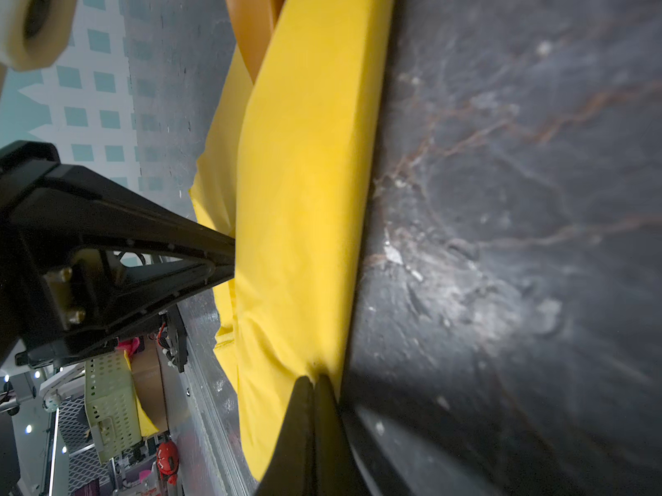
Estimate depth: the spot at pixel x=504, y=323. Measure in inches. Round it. 2 in
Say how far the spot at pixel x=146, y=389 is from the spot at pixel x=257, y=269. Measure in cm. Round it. 74 cm
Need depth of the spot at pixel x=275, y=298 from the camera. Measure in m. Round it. 0.10 m
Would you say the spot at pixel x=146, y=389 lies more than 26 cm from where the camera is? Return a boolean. true
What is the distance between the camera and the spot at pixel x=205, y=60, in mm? 147 mm
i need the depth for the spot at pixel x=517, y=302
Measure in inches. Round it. 2 in
